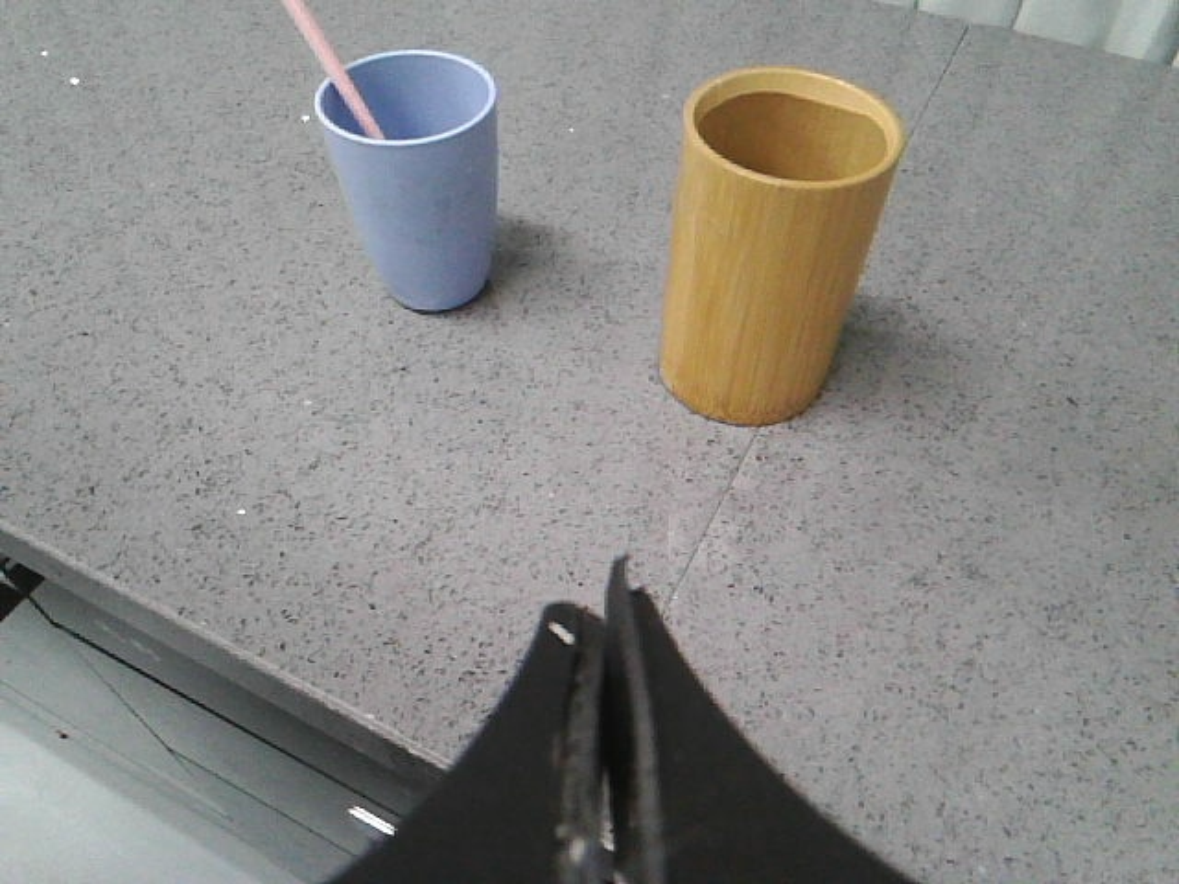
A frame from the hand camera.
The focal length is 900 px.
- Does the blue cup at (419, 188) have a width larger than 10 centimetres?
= no
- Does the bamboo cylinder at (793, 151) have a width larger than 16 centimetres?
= no
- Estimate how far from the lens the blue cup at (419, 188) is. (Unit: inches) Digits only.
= 15.5
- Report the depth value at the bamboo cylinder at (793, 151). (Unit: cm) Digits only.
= 38.3
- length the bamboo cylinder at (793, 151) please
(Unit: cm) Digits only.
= 14.8
